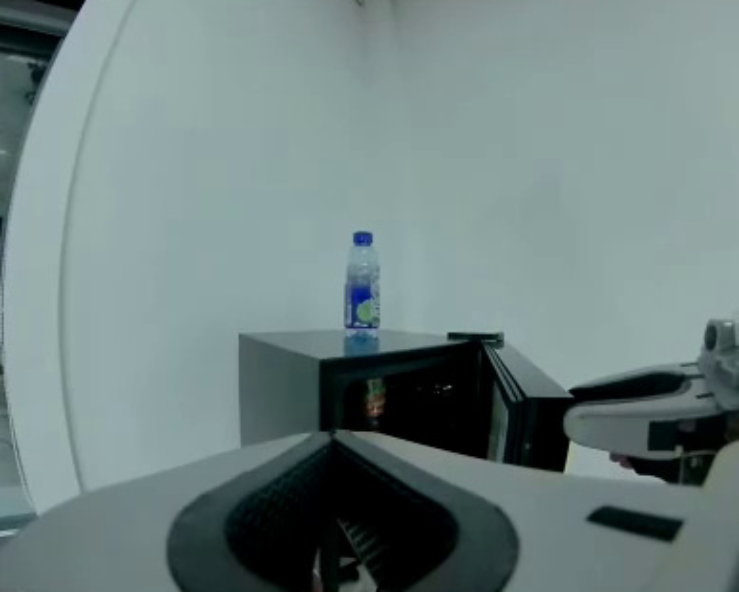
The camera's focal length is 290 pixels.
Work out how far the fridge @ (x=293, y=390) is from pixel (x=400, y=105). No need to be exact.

110 cm

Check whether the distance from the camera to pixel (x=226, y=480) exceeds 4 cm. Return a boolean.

True

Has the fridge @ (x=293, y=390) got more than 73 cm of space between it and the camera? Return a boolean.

False

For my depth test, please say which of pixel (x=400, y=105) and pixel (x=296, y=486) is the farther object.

Pixel (x=400, y=105)

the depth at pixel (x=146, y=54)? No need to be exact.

39 cm

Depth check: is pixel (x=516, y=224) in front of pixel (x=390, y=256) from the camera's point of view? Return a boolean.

True

